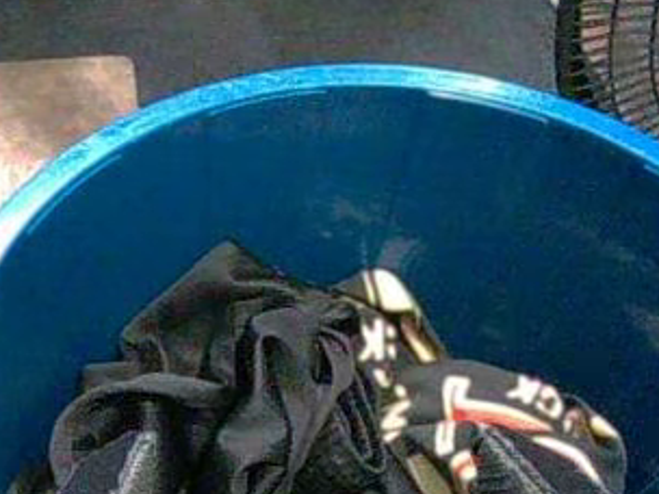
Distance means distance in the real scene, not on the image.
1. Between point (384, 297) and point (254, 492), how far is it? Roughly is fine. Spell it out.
One hundred thirty-two millimetres
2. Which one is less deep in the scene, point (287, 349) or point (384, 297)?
Point (287, 349)
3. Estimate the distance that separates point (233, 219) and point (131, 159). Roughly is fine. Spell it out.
Sixty-eight millimetres
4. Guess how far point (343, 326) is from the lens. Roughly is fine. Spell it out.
Three hundred seventy-eight millimetres
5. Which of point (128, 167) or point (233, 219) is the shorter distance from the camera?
Point (128, 167)
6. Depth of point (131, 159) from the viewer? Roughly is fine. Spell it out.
Three hundred twenty-one millimetres
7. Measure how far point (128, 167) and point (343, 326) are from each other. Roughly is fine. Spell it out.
One hundred fifteen millimetres
